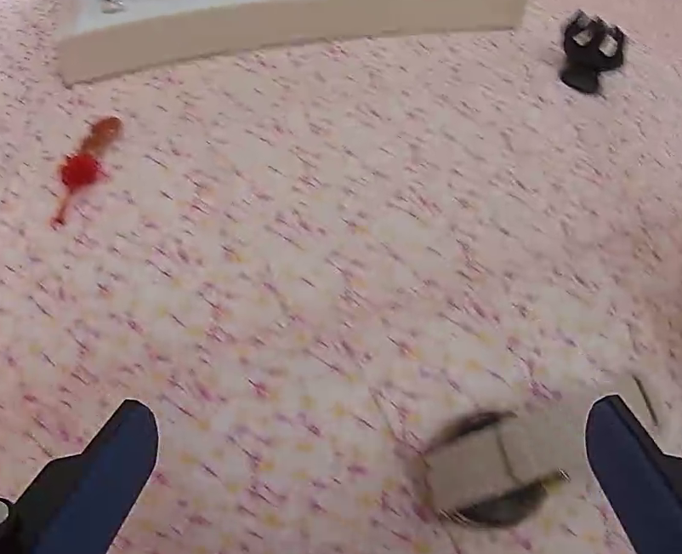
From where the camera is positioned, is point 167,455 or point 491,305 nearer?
point 167,455

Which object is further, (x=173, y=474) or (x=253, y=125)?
(x=253, y=125)

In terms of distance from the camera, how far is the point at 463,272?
0.22 meters

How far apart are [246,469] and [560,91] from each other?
29.2 centimetres

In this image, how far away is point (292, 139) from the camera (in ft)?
0.85

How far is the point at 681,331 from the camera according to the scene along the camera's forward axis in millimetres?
207

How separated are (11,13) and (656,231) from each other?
49.8 cm

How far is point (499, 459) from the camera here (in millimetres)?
146

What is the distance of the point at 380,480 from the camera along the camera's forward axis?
0.17 metres

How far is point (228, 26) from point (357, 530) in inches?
10.73

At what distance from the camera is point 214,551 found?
0.486ft

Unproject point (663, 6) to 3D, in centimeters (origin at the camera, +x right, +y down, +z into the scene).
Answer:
(35.3, -29.6, 44.2)

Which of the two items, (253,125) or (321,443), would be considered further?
(253,125)

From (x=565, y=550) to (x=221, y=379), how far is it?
13.6 centimetres

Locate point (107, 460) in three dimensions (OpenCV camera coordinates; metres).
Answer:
(-0.043, 0.034, 0.085)

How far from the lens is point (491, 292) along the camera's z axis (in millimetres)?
213

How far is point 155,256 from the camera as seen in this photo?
211 mm

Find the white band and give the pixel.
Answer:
(492, 465)
